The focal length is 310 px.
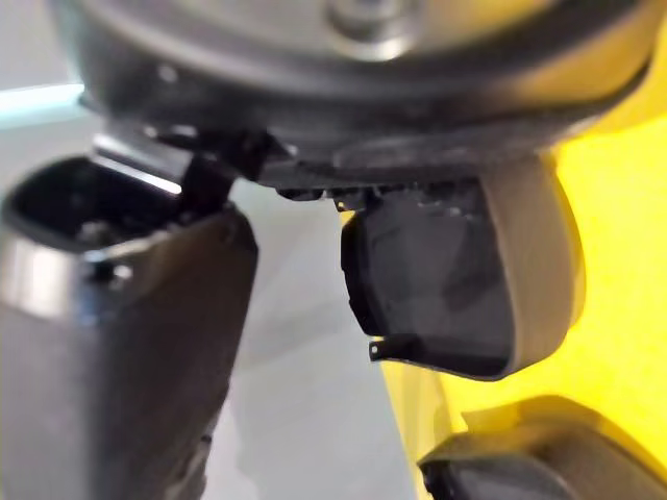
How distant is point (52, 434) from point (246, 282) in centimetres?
3.8

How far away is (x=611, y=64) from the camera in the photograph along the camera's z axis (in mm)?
53

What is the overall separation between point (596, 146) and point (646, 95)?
0.072 feet

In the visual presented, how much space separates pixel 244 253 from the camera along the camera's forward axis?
65mm

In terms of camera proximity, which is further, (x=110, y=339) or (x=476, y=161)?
(x=476, y=161)

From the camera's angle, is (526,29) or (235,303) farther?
(235,303)

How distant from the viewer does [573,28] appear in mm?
46

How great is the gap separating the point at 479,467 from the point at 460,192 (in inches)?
6.34

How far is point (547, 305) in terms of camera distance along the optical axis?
5.01 inches

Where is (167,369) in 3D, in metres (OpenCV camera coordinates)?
(-0.030, 0.019, 0.055)

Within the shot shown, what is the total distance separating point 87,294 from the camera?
0.039 m

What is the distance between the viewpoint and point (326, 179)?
0.250ft

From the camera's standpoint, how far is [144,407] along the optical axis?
0.172 ft

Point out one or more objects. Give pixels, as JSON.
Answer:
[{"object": "housing", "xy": [459, 281]}]

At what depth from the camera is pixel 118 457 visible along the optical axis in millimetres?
50

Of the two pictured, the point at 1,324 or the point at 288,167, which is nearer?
the point at 1,324

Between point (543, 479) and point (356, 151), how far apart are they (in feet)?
0.539

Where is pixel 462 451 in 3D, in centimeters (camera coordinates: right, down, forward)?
(7.6, 12.2, 20.2)
